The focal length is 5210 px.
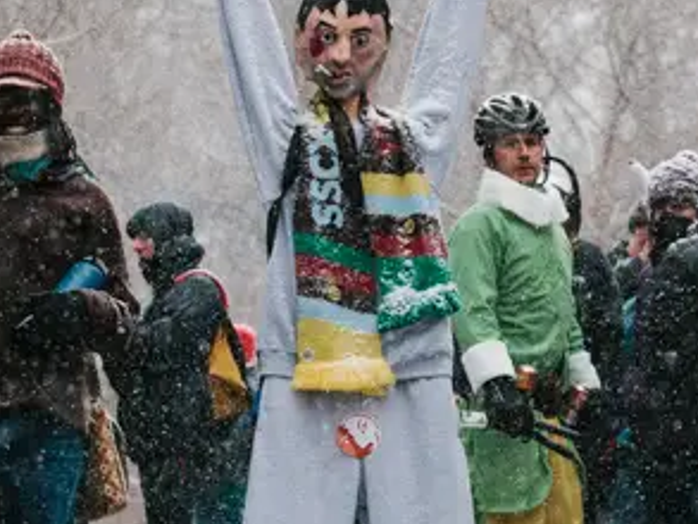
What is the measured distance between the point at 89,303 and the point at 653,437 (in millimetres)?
6393

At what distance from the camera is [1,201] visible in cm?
1572

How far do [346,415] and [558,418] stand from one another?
5677mm

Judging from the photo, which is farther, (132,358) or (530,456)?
(132,358)

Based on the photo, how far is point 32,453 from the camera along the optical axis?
15409 mm

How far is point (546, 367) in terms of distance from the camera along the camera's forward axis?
20.1 metres

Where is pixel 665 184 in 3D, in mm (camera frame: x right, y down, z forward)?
(1368, -334, 22481)

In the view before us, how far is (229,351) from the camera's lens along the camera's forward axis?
2486 cm

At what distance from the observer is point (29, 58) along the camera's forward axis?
52.0ft

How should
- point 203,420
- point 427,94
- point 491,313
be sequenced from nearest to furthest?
1. point 427,94
2. point 491,313
3. point 203,420

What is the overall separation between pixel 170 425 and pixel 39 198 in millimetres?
8616

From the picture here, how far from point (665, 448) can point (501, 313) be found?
1.35 metres

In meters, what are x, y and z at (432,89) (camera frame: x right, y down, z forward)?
(0.24, -0.50, 14.93)

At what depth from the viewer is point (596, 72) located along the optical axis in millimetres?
73117

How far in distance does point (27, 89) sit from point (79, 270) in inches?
22.7

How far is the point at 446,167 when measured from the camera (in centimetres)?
1536

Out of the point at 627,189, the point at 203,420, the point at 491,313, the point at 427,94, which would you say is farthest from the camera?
the point at 627,189

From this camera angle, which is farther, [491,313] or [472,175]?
[472,175]

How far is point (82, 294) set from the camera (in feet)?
50.0

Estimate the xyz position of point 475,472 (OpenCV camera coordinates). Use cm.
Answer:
(49, 81, 2005)

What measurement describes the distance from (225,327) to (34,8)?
34.4m

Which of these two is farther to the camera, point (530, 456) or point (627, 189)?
point (627, 189)

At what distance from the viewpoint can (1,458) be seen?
15370mm
